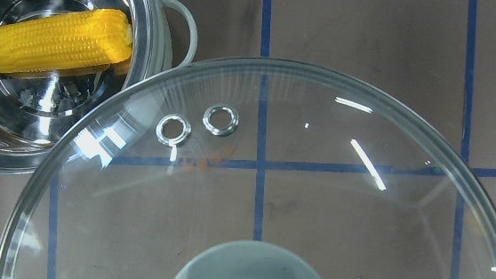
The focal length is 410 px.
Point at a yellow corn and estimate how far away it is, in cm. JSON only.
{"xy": [85, 38], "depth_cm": 37.5}
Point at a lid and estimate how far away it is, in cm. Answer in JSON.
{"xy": [293, 156], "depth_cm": 44.2}
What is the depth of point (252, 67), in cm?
20.7
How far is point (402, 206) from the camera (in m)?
0.44
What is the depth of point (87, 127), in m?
0.21
